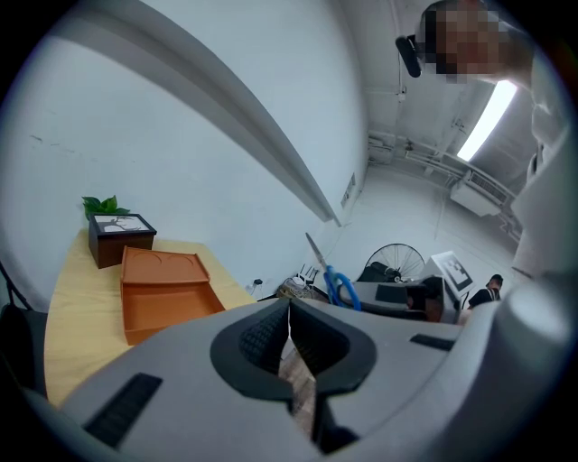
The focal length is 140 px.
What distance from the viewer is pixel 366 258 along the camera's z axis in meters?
2.434

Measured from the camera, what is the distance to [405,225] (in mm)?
2235

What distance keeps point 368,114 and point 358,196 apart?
1.672m

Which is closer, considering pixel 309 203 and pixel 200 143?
pixel 200 143

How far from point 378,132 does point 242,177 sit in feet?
8.733

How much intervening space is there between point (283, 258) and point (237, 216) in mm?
923

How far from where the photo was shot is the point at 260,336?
0.070 meters

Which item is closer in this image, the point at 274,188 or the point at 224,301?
the point at 224,301

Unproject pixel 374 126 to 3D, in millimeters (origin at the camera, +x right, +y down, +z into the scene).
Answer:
(1494, -1852, 1840)

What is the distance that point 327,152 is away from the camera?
1113 mm

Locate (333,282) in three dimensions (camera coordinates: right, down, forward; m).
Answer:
(0.056, 0.068, 0.166)

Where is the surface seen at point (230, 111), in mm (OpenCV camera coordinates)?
(-290, -586, 508)

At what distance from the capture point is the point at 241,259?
1058 mm

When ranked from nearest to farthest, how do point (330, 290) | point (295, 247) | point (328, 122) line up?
point (330, 290), point (328, 122), point (295, 247)

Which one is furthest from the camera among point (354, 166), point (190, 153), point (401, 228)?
point (401, 228)

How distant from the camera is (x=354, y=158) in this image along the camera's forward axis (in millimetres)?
1806

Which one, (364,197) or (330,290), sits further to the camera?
(364,197)

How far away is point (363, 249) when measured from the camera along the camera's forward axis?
2504mm

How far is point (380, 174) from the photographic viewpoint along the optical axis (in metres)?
2.707

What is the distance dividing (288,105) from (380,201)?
110.17 inches

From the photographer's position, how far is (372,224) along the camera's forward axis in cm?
255.3

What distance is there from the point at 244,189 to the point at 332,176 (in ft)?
3.373

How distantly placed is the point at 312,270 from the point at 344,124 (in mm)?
2320
